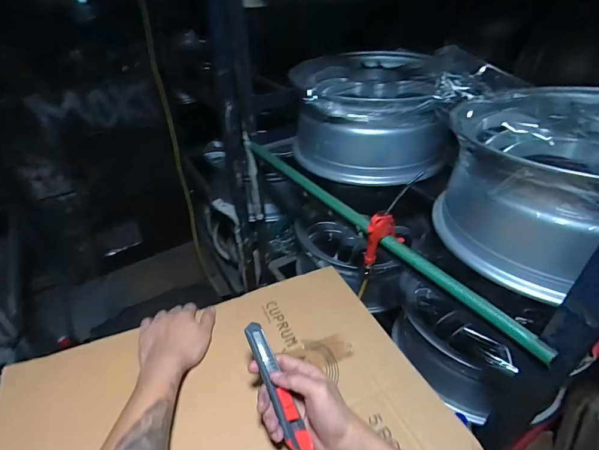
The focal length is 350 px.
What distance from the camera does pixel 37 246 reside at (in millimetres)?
2035

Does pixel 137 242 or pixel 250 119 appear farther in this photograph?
pixel 137 242

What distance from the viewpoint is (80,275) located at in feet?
7.396

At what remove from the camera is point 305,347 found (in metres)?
0.544

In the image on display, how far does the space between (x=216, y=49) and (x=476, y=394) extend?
119.3 cm

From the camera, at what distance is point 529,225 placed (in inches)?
21.24

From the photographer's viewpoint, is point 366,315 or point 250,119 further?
point 250,119

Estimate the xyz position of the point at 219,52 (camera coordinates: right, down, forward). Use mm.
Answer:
(-249, -533, 1089)

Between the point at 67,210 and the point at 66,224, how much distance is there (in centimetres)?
8.5

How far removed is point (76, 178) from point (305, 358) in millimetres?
2104

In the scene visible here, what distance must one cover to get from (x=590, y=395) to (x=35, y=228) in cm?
253.9

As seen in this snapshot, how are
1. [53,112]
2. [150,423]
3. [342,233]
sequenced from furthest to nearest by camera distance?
1. [53,112]
2. [342,233]
3. [150,423]

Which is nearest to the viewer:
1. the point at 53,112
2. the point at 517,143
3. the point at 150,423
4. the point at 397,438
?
the point at 150,423

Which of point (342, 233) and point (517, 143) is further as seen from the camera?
point (342, 233)

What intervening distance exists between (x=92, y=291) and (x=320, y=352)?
2294 millimetres

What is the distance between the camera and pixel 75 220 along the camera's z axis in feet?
7.062

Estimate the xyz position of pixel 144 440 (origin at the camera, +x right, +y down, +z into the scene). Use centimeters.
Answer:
(-16.2, 22.6, 36.3)

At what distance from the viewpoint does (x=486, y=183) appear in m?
0.575

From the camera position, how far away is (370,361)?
511 mm

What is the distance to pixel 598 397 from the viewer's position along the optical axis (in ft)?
2.754

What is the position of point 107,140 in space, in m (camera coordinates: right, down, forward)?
(-1.173, -0.512, 2.129)

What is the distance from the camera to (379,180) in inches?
39.24

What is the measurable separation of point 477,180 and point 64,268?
93.99 inches
